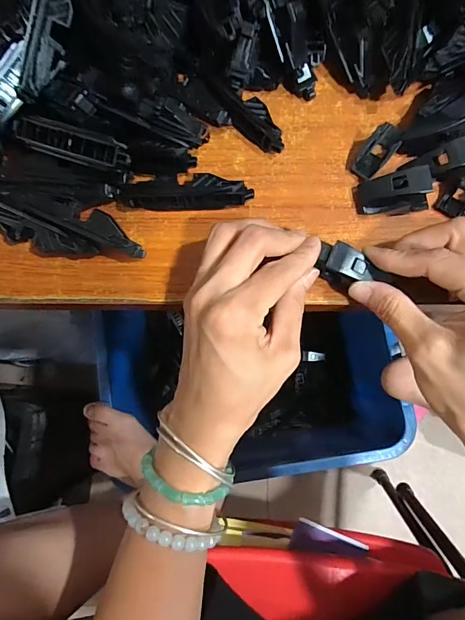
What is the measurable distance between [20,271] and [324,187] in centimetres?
20.6

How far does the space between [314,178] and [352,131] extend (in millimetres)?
42

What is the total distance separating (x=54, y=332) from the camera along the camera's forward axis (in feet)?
2.305

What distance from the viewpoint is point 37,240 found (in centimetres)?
24.9

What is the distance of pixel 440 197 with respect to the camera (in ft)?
0.823

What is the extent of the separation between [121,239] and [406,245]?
167 mm

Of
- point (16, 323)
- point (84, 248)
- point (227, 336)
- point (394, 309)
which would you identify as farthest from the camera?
point (16, 323)

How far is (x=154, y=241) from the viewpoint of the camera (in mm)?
255

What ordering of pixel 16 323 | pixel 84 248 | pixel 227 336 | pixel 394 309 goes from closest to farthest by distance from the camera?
pixel 227 336 → pixel 394 309 → pixel 84 248 → pixel 16 323

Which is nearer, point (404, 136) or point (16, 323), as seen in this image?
point (404, 136)

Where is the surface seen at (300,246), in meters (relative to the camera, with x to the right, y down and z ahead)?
(0.039, -0.036, 0.224)

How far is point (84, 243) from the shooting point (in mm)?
240

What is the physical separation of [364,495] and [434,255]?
718mm

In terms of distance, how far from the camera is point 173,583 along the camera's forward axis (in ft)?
0.757

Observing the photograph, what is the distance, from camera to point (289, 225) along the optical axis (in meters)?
0.254

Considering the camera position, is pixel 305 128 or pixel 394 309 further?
pixel 305 128

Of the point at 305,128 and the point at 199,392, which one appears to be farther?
the point at 305,128

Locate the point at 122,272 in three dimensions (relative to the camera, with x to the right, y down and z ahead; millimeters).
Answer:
(-71, -24, 252)

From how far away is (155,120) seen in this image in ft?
0.780

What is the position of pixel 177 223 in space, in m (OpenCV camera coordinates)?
(-0.036, -0.057, 0.258)

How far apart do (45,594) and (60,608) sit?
1.7 cm

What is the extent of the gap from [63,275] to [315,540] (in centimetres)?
45.0

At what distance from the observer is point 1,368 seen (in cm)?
86.5
